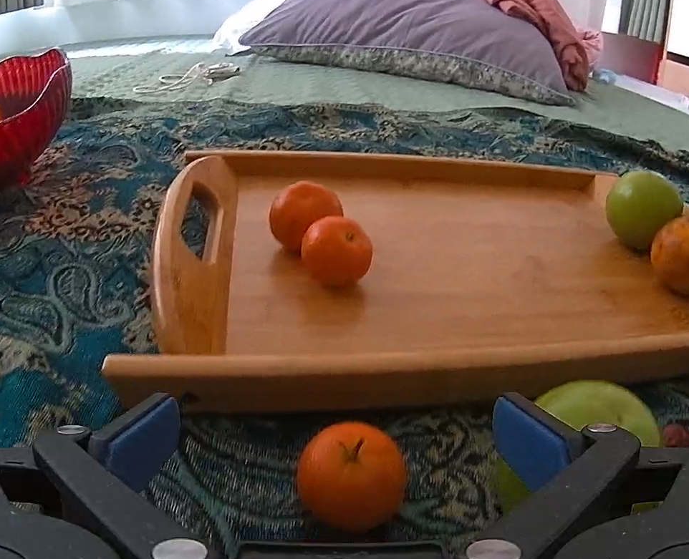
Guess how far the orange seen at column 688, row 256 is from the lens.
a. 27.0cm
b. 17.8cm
a
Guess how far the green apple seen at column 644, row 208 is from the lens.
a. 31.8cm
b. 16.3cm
a
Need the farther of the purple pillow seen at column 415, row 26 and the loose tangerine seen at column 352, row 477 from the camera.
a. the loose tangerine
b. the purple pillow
b
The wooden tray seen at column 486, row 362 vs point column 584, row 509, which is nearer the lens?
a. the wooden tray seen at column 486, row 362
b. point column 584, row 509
b
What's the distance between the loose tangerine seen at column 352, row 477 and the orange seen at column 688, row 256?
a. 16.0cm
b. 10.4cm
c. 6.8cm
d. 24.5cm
d
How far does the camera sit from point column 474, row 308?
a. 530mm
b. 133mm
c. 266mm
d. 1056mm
c
